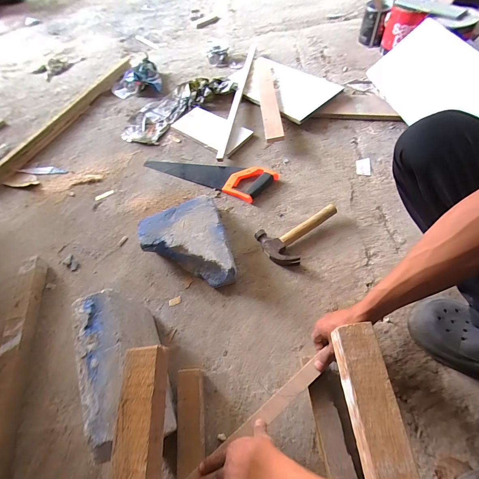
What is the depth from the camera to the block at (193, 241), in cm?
67.4
